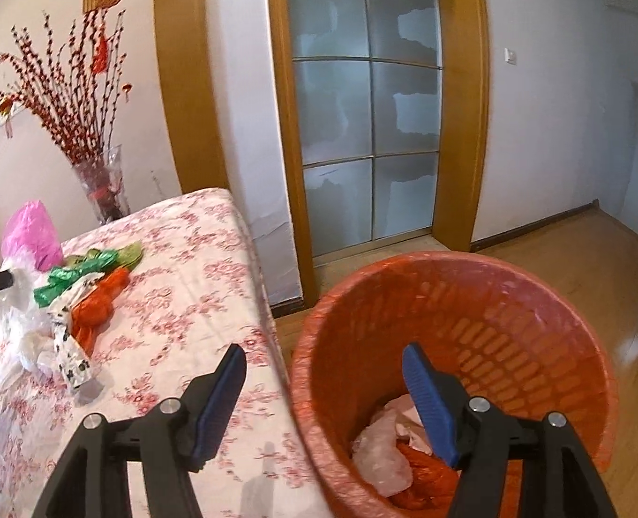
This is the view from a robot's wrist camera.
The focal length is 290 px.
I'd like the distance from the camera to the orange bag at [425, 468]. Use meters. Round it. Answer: 0.25
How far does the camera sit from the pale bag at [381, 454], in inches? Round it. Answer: 10
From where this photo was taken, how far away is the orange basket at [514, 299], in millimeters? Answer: 263
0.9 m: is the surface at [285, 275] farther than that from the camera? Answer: Yep.
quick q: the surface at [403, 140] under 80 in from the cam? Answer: Yep.
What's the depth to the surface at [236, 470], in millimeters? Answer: 121
